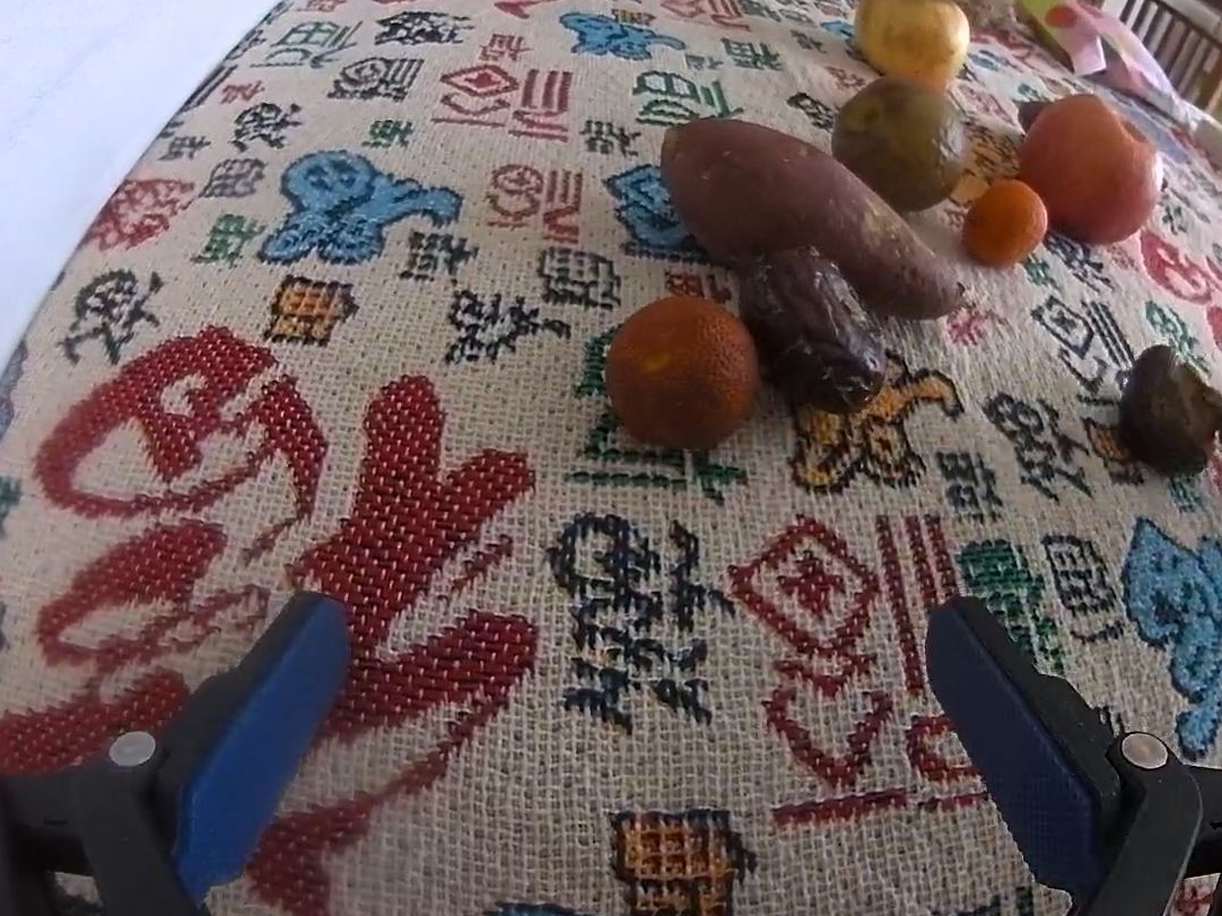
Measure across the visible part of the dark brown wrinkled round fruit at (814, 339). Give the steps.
Real size ~ 3.8 cm
Edges: (777, 252), (846, 413)
Size in pixels = sqrt((846 - 777)**2 + (413 - 252)**2) = 175 px
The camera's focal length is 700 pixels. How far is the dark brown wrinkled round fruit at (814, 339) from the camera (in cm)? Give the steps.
Distance = focal length * real size / size in pixels = 700 * 3.8 / 175 = 15.2 cm
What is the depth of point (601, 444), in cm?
14.9
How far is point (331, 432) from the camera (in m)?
0.14
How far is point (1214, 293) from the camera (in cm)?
26.4
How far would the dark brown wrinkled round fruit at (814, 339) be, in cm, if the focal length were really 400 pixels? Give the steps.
Distance = focal length * real size / size in pixels = 400 * 3.8 / 175 = 8.7 cm
